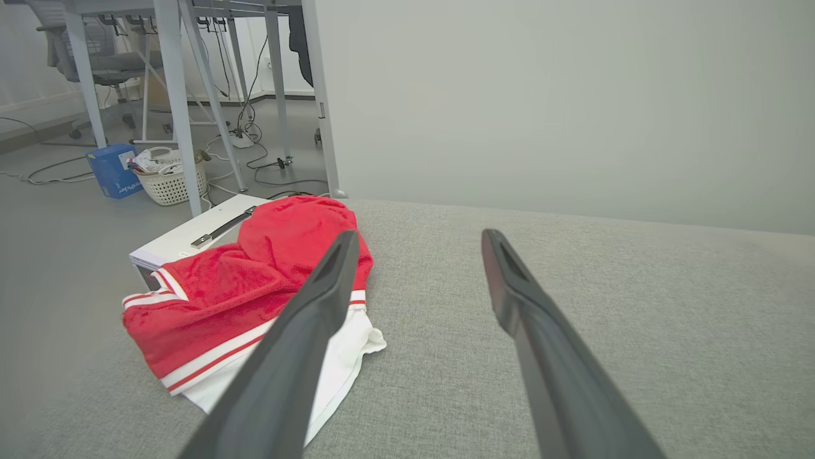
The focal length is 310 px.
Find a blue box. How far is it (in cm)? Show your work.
Position in the image: (120, 183)
Endpoints: (108, 146), (124, 196)
Apparent span = √((124 - 108)² + (196 - 146)²) = 52 px
True span ≈ 21.2 cm
Depth = focal length · true span / apparent span = 310 · 21.2 / 52 = 126.4 cm
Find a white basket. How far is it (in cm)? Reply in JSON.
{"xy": [165, 189], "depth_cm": 119.5}
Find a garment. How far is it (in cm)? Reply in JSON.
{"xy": [199, 322], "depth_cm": 22.8}
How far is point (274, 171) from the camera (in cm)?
154.6
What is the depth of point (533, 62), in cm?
55.1
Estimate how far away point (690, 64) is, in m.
0.501
